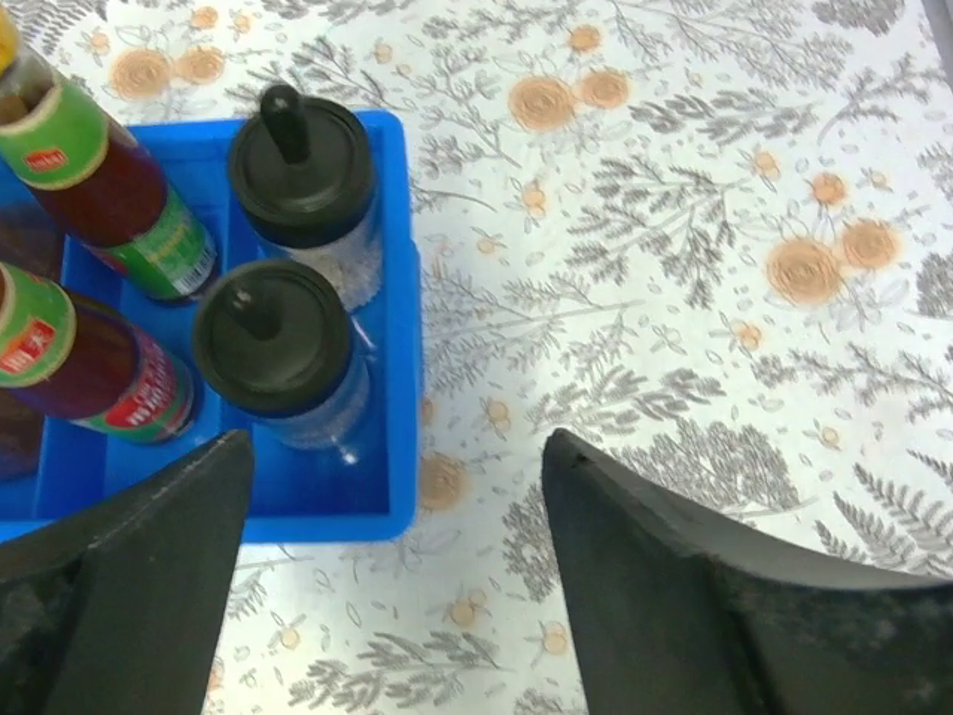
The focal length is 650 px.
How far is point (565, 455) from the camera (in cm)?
13.1
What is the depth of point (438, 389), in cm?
35.7
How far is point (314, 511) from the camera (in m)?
0.342
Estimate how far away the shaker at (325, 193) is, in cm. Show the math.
Real size ~ 7.5 cm
Edges: (239, 131), (380, 233)
Apparent size = sqrt((380 - 239)**2 + (233 - 131)**2) = 174 px
Distance from the camera = focal length * real size / apparent size = 650 * 7.5 / 174 = 28.0 cm
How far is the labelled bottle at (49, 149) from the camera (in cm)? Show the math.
Real size ~ 4.0 cm
Edges: (21, 178), (95, 103)
Apparent size = sqrt((95 - 21)**2 + (178 - 103)**2) = 105 px
Distance from the camera = focal length * real size / apparent size = 650 * 4.0 / 105 = 24.8 cm
